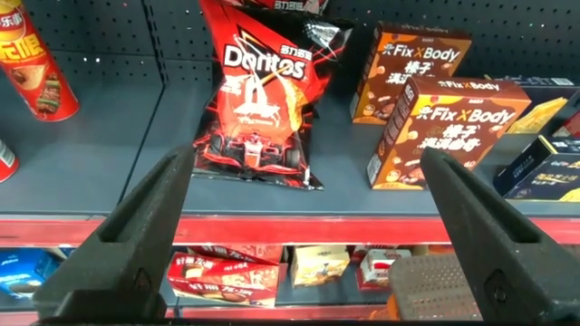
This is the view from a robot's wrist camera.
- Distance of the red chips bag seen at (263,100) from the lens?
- 361 mm
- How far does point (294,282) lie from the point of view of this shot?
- 695 mm
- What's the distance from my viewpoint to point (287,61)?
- 356 mm
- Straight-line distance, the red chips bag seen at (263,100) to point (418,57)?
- 249 mm
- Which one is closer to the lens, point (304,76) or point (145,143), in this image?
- point (304,76)
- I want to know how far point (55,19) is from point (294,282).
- 680 mm
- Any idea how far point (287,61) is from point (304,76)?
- 28 mm
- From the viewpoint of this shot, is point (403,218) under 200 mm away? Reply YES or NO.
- NO
